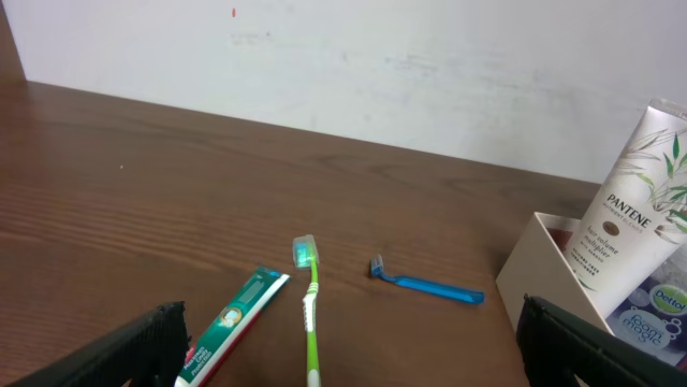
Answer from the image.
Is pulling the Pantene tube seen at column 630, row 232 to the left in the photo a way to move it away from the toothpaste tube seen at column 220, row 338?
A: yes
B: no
B
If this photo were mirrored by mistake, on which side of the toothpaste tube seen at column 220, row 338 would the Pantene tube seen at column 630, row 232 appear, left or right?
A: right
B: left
B
